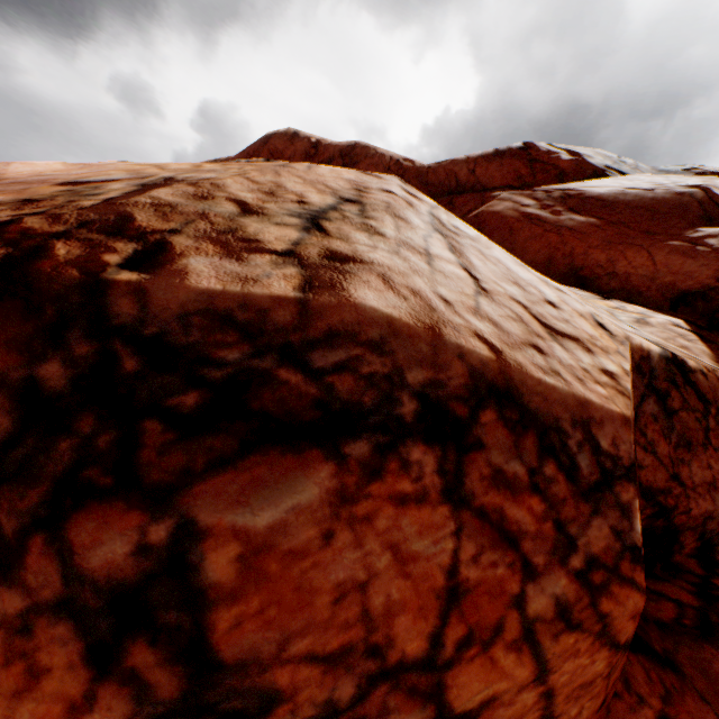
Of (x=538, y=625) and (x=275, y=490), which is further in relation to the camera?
(x=538, y=625)

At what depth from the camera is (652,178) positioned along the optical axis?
12352 millimetres

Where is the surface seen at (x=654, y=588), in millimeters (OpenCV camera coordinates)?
(4214, 3267, 5137)

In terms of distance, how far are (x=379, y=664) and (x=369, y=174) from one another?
529 centimetres

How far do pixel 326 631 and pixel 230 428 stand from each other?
1390mm

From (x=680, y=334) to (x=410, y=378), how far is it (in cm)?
718

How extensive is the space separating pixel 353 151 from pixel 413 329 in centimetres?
1690

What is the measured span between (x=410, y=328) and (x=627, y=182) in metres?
14.0

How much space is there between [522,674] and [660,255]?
32.7ft

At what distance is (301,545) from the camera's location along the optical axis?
2.24 m

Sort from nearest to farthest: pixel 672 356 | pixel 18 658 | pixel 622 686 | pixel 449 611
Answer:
pixel 18 658
pixel 449 611
pixel 622 686
pixel 672 356

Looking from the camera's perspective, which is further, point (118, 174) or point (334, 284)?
point (118, 174)

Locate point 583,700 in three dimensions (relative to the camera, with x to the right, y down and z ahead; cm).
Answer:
(196, 298, 314)

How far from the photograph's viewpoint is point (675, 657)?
457cm

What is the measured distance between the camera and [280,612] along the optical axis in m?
2.15

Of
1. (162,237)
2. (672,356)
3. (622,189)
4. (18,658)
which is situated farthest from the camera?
(622,189)

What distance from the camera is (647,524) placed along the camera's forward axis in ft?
15.4

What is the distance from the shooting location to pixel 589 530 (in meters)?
3.13

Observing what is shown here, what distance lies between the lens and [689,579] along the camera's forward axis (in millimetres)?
5062

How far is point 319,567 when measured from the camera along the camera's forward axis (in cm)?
226

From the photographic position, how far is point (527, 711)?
2.83 metres

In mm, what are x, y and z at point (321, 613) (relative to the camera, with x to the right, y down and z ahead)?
(-234, 1579, 2230)

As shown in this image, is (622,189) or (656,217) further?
(622,189)
